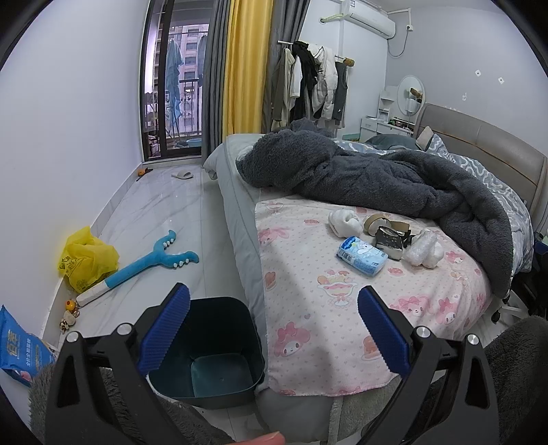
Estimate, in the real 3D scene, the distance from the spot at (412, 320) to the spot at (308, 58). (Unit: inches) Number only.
83.7
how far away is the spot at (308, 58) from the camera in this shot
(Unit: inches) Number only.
58.5
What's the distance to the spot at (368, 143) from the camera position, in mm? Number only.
1636
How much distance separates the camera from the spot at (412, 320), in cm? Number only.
21.2
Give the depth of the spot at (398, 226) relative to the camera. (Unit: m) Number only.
0.387
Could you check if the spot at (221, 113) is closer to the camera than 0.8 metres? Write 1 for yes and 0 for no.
0
